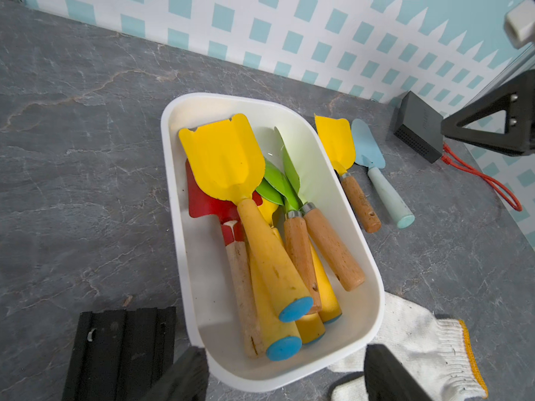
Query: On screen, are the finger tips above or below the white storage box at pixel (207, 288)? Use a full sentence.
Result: The finger tips appear below the white storage box at pixel (207, 288) in the camera image.
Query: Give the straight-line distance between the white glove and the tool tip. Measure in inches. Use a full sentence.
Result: The Euclidean distance from the gripper fingertips to the white glove is 10 in.
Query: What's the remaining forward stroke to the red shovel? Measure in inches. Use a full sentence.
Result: Along the tool axis, the red shovel sits beyond the tool tip by 6 in.
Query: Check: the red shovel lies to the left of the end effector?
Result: Yes.
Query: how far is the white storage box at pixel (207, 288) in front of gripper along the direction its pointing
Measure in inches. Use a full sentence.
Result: The gripper's remaining advance to be level with the white storage box is 4 in.
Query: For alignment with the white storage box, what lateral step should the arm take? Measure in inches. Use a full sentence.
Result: To be in line with the white storage box, the fingertips should slide 3 in left.
